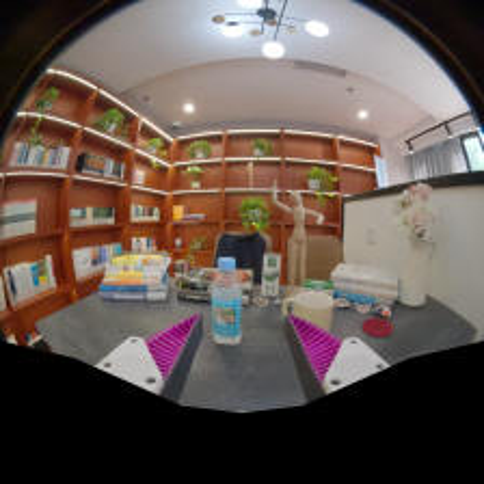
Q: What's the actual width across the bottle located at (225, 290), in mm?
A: The width across the bottle located at (225, 290) works out to 51 millimeters.
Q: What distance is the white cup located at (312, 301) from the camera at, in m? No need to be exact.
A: Along the camera's viewing axis, the white cup located at (312, 301) is 0.37 meters out.
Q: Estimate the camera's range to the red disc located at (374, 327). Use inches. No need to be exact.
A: From where the picture was taken, the red disc located at (374, 327) is about 13 inches away.
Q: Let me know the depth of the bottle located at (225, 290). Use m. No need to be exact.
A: Looking through the camera, the bottle located at (225, 290) is about 0.33 meters away.
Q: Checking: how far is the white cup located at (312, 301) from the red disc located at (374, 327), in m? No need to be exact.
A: The straight-line distance between the white cup located at (312, 301) and the red disc located at (374, 327) is 0.19 meters.
